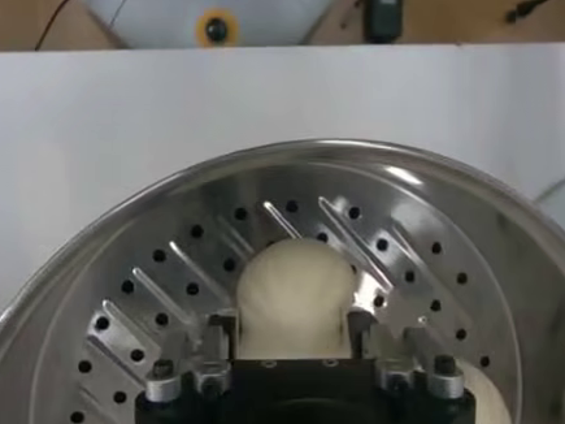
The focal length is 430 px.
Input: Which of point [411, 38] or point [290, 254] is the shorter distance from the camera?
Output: The nearer one is point [290, 254].
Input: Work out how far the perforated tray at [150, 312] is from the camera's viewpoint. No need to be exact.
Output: It's roughly 9 in from the lens.
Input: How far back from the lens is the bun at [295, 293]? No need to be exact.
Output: 9 in.
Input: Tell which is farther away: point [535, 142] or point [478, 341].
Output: Probably point [535, 142].
